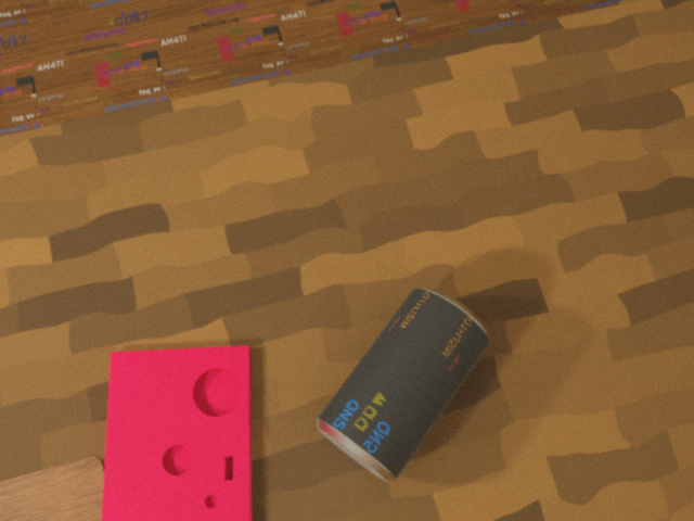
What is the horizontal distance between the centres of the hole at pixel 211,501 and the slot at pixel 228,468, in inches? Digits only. 1.0
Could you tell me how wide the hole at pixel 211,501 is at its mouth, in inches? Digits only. 0.3
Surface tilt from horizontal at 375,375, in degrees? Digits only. 31
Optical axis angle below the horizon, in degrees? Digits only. 71
